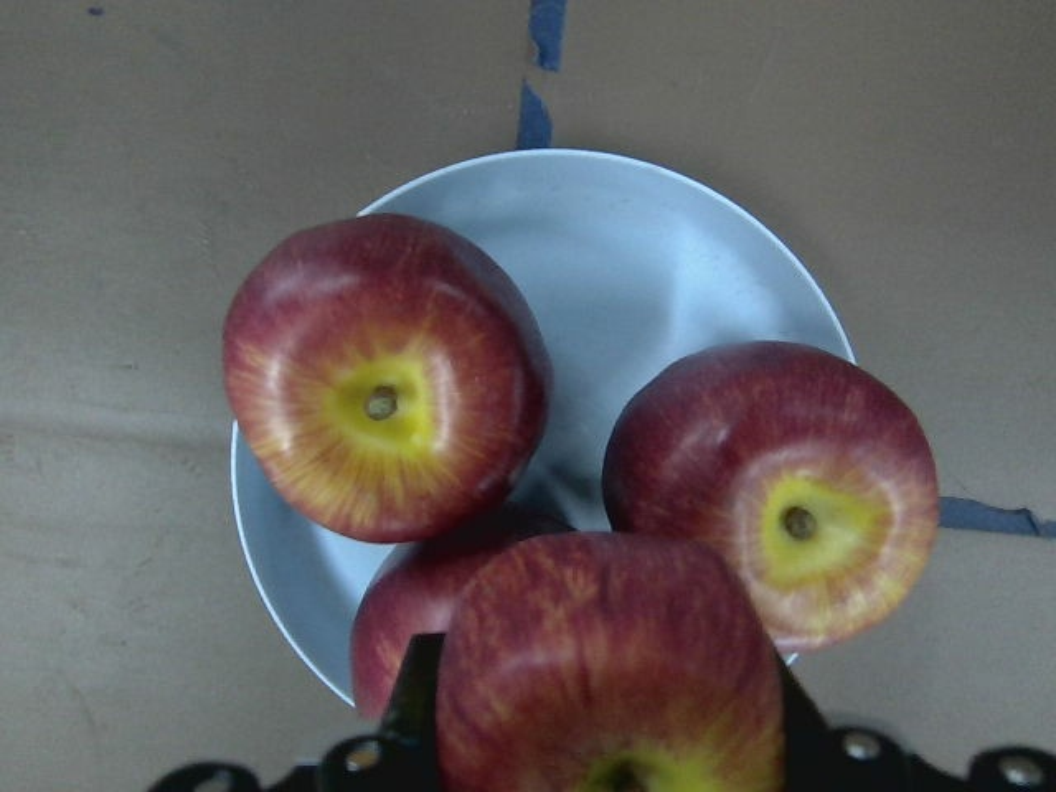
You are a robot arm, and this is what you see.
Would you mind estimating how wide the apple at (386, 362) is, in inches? 2.7 in
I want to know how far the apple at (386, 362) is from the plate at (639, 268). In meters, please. 0.093 m
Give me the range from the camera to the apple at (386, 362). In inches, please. 6.4 in
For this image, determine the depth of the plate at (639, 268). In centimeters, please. 22.4 cm
